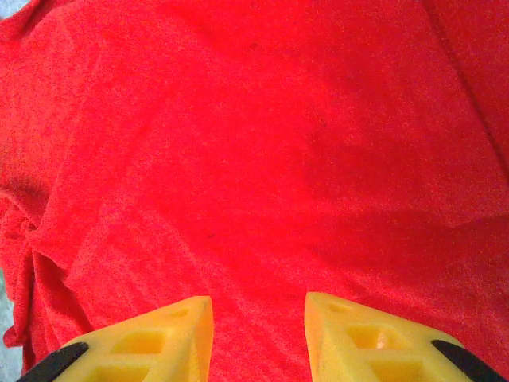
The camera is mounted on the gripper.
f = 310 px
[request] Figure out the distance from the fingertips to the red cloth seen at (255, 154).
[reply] 7.3cm.
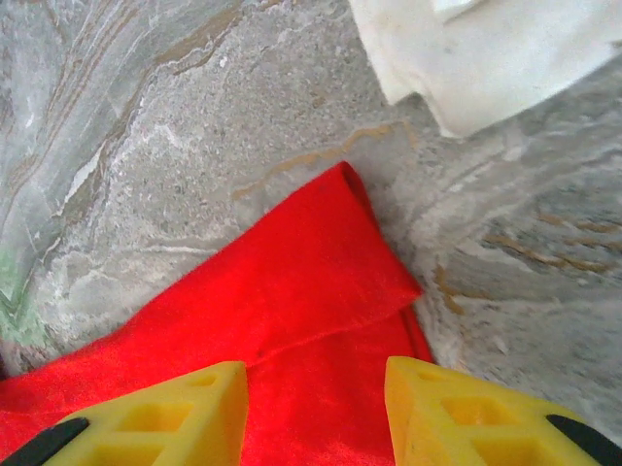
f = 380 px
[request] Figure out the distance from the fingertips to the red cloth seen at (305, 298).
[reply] 3.2cm.
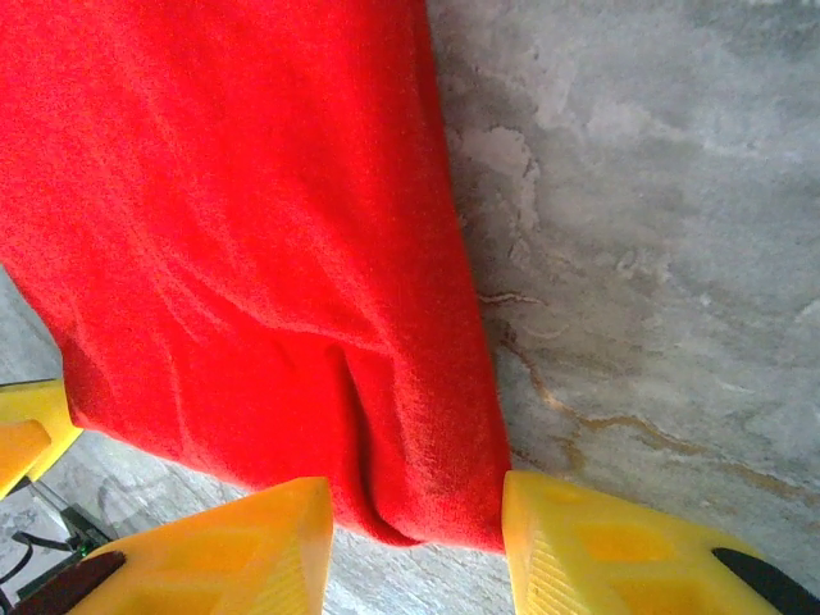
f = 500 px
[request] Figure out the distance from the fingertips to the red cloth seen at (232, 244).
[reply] 7.2cm.
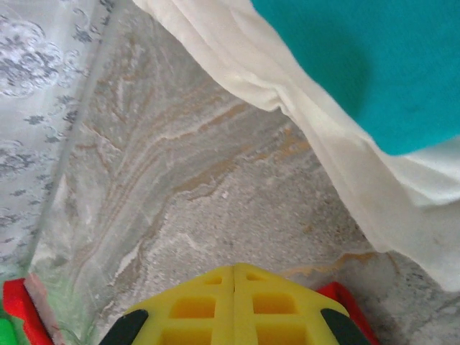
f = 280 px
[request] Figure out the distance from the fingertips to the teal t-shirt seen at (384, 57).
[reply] 7.7cm.
